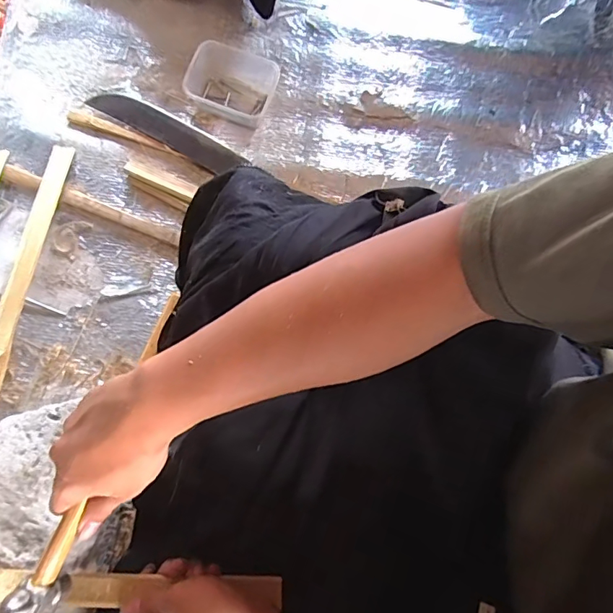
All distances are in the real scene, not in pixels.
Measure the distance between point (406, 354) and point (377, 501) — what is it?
0.476 feet

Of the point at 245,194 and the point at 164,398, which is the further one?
the point at 245,194

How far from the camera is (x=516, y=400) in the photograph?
1.178 ft

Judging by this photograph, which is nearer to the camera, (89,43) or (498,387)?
(498,387)

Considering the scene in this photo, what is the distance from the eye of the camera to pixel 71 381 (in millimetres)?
533

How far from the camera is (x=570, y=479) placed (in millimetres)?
293

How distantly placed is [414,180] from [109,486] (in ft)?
1.59

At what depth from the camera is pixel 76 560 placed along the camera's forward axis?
0.41 meters

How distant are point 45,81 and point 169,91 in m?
0.16

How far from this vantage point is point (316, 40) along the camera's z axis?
25.27 inches

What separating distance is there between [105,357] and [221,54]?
39.3cm

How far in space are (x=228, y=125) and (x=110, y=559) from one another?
51.8 cm

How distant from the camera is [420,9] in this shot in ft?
2.19

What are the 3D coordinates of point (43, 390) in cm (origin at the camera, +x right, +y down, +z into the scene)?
(-29.6, 9.5, 52.6)

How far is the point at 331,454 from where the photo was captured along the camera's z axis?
382 mm

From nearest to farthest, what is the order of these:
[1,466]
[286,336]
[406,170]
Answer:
1. [286,336]
2. [1,466]
3. [406,170]

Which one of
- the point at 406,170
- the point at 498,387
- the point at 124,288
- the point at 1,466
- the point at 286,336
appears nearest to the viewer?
the point at 286,336

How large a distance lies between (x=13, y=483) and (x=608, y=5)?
91.9 centimetres

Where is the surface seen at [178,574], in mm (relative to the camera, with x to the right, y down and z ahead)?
(-108, 226, 403)

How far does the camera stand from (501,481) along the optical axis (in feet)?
1.17

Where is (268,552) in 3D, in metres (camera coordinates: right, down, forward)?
(-0.034, 0.217, 0.425)

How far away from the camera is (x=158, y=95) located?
61.0 centimetres

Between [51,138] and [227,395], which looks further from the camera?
[51,138]
